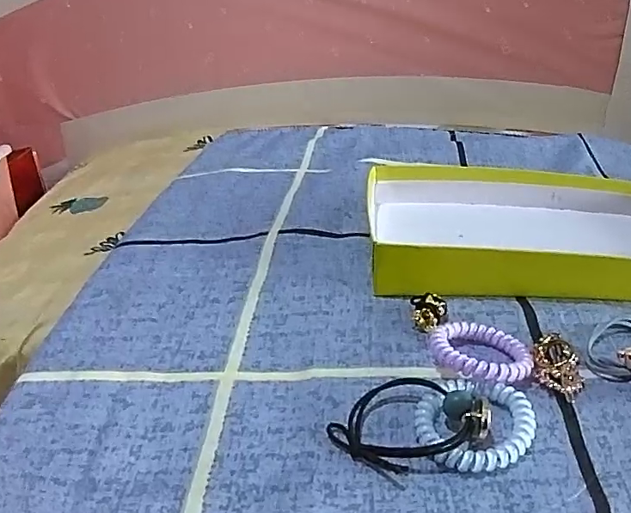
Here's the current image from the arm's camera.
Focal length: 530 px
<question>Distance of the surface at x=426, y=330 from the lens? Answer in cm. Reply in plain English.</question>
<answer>About 27.6 centimetres.</answer>
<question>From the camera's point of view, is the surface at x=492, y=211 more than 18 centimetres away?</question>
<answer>yes</answer>
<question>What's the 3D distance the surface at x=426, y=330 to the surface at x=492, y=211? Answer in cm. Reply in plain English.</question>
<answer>approx 18.0 centimetres</answer>
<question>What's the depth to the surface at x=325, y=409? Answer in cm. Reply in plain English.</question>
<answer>23.1 centimetres.</answer>
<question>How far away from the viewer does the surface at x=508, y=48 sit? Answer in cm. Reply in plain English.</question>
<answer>Maybe 138.3 centimetres.</answer>
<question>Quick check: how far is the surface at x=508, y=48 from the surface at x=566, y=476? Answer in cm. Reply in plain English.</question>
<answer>Approximately 145.7 centimetres.</answer>
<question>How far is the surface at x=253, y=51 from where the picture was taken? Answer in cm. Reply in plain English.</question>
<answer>The camera is 149.7 centimetres from the surface at x=253, y=51.</answer>
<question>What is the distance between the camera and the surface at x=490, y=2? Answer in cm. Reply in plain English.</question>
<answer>Somewhere near 133.1 centimetres.</answer>
